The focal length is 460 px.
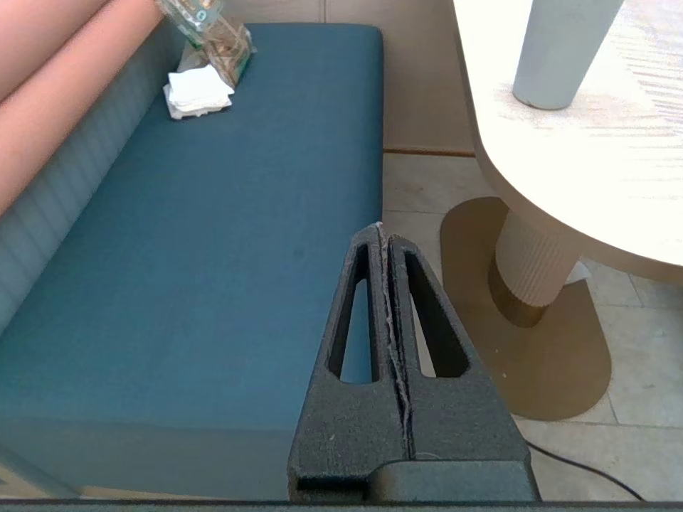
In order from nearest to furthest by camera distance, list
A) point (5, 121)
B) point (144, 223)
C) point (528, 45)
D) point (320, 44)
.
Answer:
point (528, 45)
point (5, 121)
point (144, 223)
point (320, 44)

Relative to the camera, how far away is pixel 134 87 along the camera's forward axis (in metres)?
0.878

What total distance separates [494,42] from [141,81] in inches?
26.70

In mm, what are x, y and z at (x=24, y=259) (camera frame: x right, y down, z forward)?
(-427, 4, 617)

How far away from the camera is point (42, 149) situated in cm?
58.4

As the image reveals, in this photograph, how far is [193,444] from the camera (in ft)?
1.759

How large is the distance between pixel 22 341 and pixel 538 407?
92.5 centimetres

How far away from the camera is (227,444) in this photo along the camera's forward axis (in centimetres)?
53.1

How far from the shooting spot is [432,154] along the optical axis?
1585 millimetres

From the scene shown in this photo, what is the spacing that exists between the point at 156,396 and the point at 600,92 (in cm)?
56.5

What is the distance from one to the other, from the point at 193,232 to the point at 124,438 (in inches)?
11.49

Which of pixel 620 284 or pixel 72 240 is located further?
pixel 620 284

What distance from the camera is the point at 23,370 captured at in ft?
1.736

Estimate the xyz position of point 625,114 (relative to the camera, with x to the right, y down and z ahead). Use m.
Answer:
(0.267, -0.134, 0.440)

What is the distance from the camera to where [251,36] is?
1.117 meters

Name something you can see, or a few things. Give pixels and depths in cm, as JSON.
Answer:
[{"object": "blue bench seat", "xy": [223, 249], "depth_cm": 66.4}]

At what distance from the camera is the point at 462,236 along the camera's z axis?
50.59 inches

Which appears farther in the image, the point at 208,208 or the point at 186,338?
the point at 208,208
